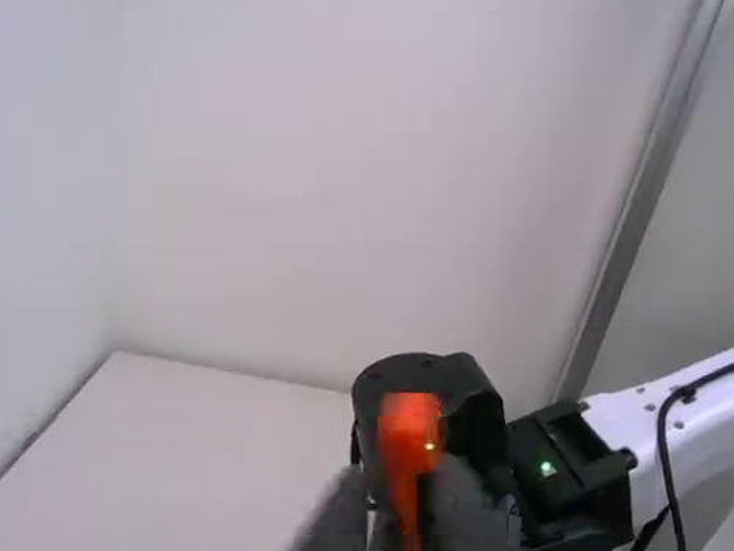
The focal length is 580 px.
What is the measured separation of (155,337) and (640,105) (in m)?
0.859

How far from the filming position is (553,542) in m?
0.287

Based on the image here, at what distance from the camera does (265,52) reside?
818 millimetres

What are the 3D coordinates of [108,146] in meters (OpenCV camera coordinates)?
(-0.378, -0.189, 0.867)

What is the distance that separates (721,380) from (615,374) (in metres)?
0.669

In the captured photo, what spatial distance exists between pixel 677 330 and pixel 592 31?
0.501m

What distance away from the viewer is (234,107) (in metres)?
0.848

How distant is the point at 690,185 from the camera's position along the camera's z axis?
84.1 cm

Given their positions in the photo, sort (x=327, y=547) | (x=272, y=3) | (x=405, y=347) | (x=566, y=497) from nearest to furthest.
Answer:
1. (x=327, y=547)
2. (x=566, y=497)
3. (x=272, y=3)
4. (x=405, y=347)

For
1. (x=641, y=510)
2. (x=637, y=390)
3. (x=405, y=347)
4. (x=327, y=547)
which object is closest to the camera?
(x=327, y=547)

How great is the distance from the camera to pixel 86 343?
91.5 centimetres

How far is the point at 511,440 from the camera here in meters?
0.339

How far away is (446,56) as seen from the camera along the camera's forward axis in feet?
2.646

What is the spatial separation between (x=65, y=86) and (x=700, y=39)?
2.700 feet

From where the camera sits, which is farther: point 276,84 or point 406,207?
point 406,207

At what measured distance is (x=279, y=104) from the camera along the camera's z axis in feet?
2.770

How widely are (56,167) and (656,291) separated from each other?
89.0 cm

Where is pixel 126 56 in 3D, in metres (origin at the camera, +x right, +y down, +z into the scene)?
(-0.338, -0.308, 0.830)

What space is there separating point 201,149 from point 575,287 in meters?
0.624

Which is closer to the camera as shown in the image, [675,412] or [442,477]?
[442,477]

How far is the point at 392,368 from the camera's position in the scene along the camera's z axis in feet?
0.979

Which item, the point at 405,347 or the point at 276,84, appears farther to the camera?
the point at 405,347

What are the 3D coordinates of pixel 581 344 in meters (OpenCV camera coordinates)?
(0.352, 0.114, 0.926)
